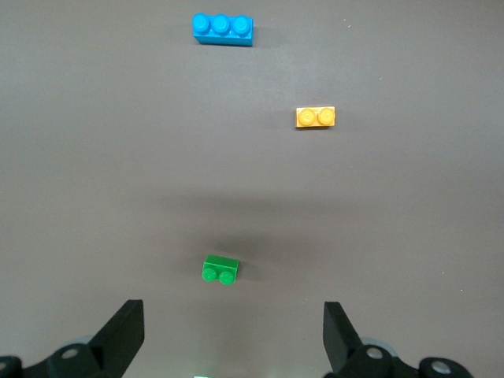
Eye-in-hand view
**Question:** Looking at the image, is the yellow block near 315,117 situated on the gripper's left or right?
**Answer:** Right.

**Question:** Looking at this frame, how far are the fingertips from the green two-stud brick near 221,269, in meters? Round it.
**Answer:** 0.41 m.

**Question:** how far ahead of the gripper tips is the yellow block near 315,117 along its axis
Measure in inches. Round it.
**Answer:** 13 in.

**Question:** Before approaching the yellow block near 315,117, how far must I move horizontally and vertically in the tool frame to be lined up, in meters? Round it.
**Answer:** 0.11 m to the right, then 0.15 m up.

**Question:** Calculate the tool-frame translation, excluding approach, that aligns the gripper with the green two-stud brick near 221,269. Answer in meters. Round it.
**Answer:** 0.05 m to the left, then 0.11 m down.

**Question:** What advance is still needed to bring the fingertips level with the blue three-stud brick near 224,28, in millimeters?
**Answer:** 329 mm.

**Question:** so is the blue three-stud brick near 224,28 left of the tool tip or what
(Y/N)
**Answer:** Y.

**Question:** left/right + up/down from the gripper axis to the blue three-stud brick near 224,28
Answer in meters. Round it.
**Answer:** 0.04 m to the left, then 0.29 m up.

